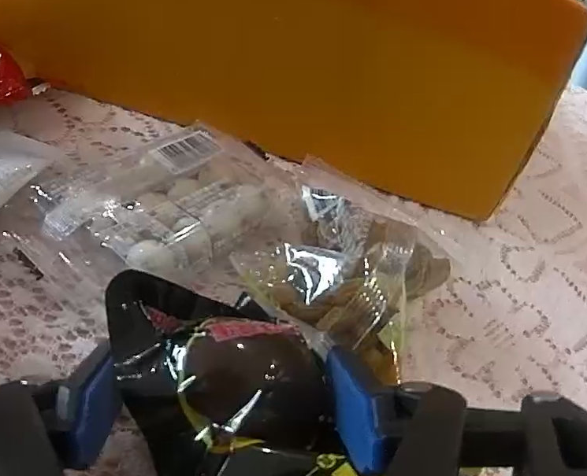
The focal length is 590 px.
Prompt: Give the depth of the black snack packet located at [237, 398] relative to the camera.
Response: Estimated at 4.6 in.

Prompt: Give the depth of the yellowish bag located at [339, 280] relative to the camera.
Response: Estimated at 6.3 in.

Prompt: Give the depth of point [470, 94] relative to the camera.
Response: Estimated at 9.3 in.

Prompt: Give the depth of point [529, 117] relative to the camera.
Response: Estimated at 9.4 in.

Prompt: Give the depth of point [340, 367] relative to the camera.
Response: Estimated at 4.7 in.

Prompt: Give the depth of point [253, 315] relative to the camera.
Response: Estimated at 5.5 in.

